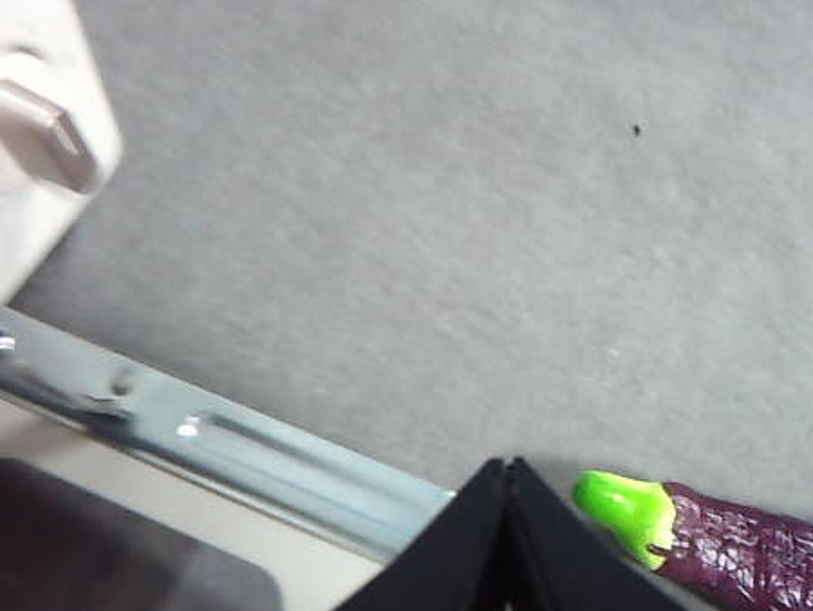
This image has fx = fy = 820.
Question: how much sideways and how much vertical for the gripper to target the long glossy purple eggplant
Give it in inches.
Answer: right: 3, down: 3

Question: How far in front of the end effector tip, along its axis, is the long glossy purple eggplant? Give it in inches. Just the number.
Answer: 4

